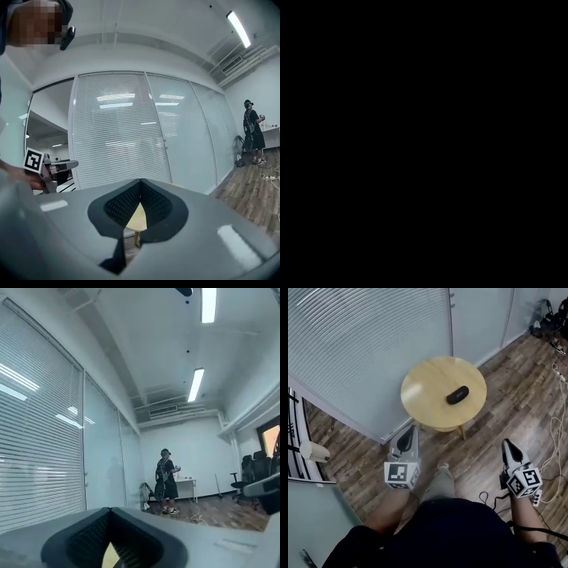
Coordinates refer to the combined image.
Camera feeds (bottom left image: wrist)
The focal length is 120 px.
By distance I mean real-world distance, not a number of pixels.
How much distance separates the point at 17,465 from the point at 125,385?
3.253m

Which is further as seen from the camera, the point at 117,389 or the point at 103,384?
the point at 117,389

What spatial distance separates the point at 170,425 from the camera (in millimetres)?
4148

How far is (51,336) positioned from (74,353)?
14.48 inches

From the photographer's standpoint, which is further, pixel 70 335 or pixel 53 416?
pixel 70 335

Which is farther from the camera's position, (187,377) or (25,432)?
(187,377)

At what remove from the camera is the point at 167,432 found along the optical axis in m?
4.079

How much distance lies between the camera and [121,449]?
6.526 ft

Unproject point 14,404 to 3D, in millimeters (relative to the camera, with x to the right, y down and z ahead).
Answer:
(-665, -157, 425)

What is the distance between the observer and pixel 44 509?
441 mm

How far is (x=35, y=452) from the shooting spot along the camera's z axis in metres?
0.507

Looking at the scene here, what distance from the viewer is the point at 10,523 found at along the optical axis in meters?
0.227

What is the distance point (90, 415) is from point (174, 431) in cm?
327.6

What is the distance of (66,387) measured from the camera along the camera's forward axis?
0.931 metres

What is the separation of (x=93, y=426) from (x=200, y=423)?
377.8 cm

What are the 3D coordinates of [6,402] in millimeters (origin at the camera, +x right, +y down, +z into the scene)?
(-674, -166, 373)

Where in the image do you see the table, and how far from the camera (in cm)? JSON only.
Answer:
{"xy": [186, 484], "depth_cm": 347.5}

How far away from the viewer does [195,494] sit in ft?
10.820
